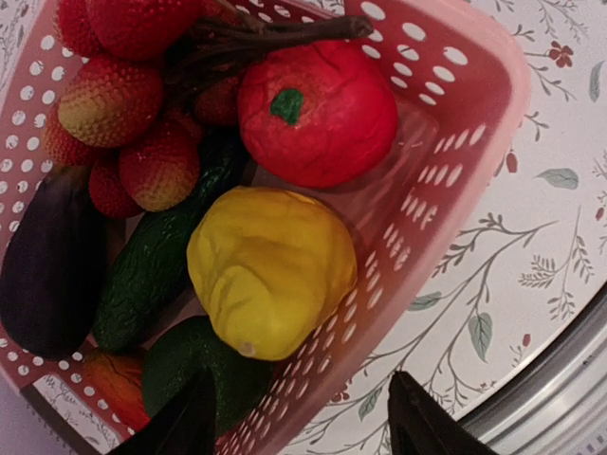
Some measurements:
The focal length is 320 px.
A string stretched from the surface at (95, 436) to the surface at (533, 356) would measure 16.3 in.
From the lens, the surface at (95, 436) is about 10.0 in away.
The surface at (34, 116) appears at a camera distance of 5.3 in.
The z-distance from the camera to the surface at (267, 159) is 4.4 in.
The surface at (267, 164) lies at a distance from the surface at (276, 231) of about 1.0 in.
For the surface at (533, 356) versus the surface at (267, 164), closer to the camera is the surface at (267, 164).
